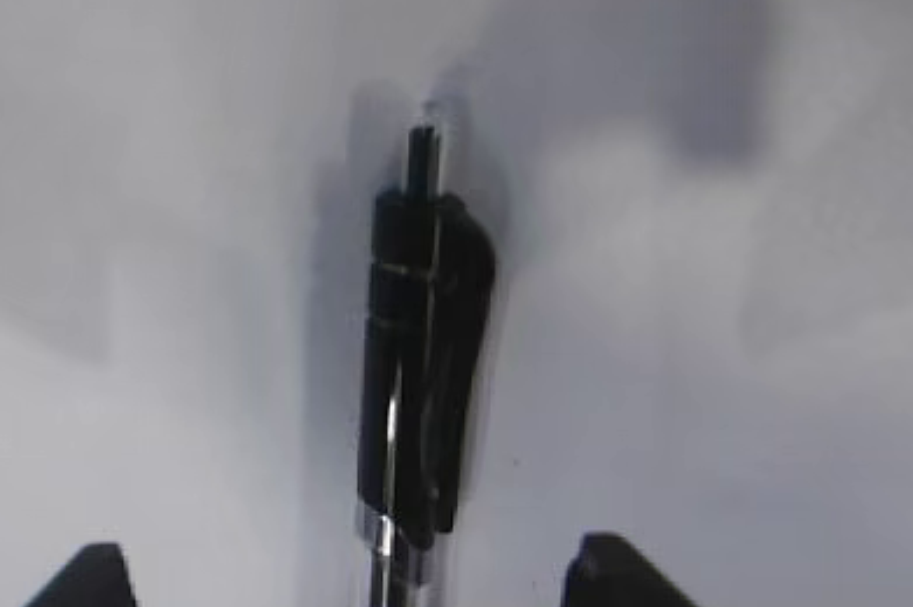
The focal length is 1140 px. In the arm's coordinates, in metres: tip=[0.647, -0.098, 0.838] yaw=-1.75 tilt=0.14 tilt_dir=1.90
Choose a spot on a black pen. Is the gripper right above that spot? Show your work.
Black pen: at (402, 519)
Where the gripper would land: (366, 405)
Gap right in the image: about 0.006 m
Gap up in the image: about -0.016 m
Image right, in the arm's axes = (cos(yaw), sin(yaw)) = (cos(-1.75), sin(-1.75)) = (-0.178, -0.984)
Image up, in the arm's axes = (-sin(yaw), cos(yaw)) = (0.984, -0.178)
Move = gap right * image right + gap up * image up = 0.006 * (-0.178, -0.984) + (-0.016) * (0.984, -0.178) = (-0.017, -0.003) m
Goal = tip + move = (0.647, -0.098) + (-0.017, -0.003) = (0.630, -0.101) m
Distance to move = sqrt((-0.017)^2 + (-0.003)^2) = 0.017 m
Lined up (within 0.02 m)? 0.017 < 0.02, so yes
